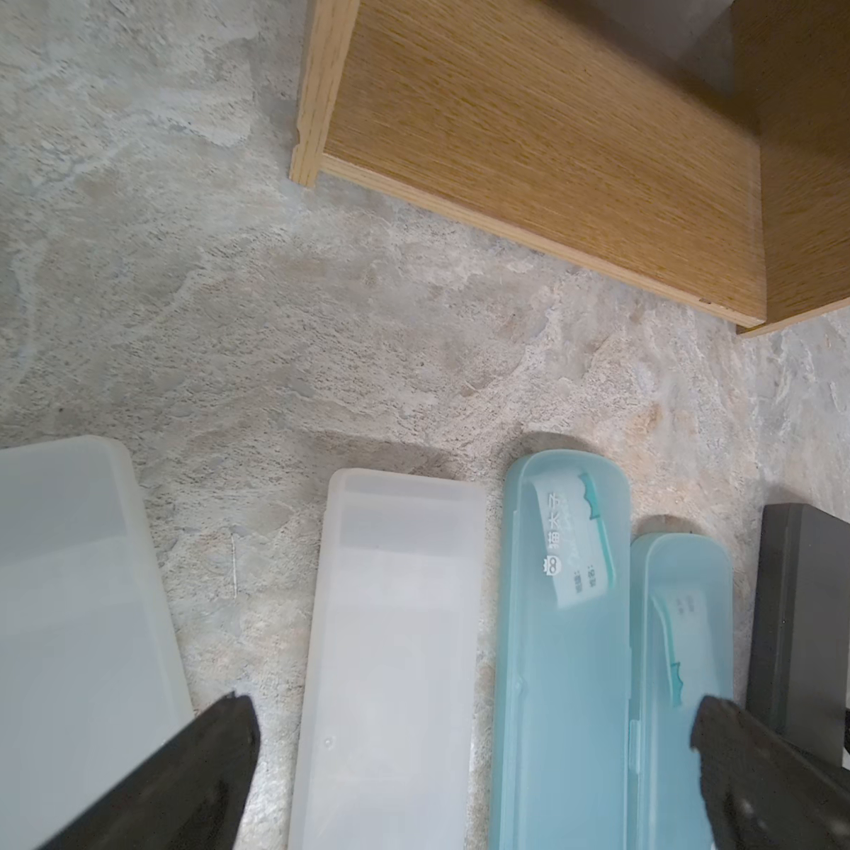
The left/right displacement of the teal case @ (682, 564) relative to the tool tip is 121 mm to the right.
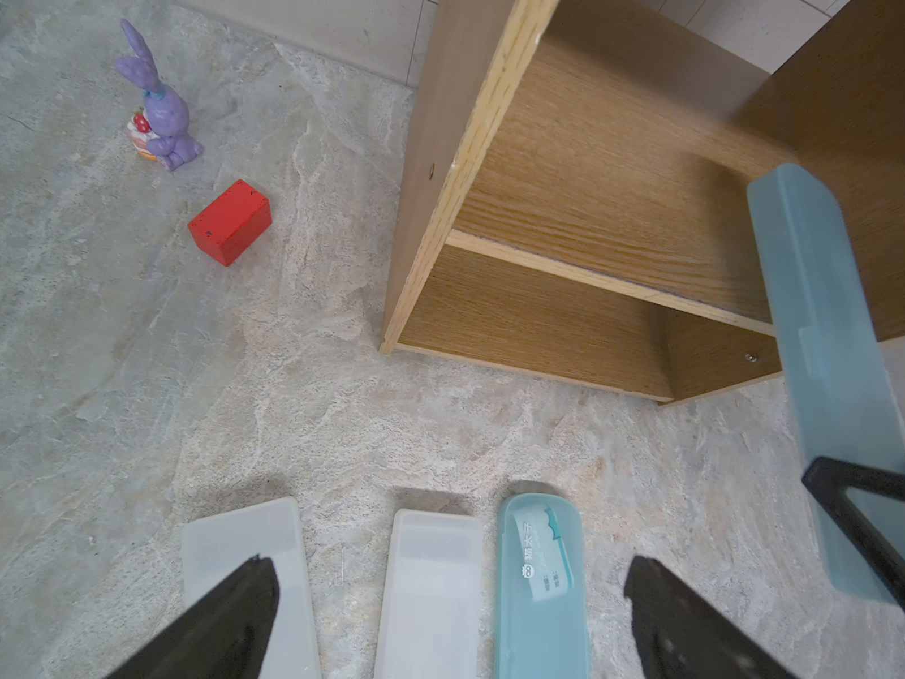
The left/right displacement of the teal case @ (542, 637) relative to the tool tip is 68 mm to the right.
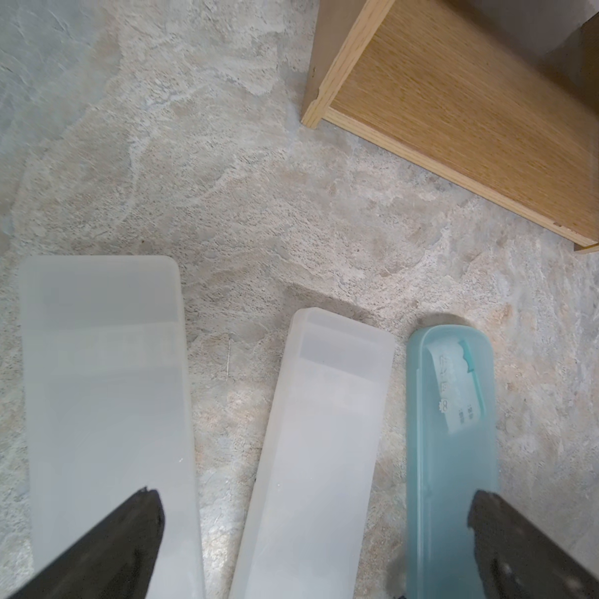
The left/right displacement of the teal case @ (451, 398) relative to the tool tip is 95 mm to the right.
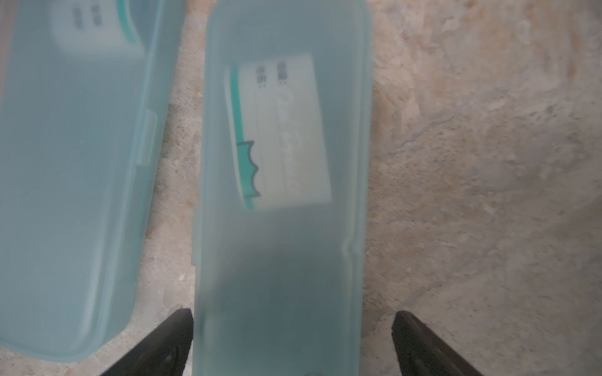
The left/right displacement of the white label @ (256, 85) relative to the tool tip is 18 mm to the left.
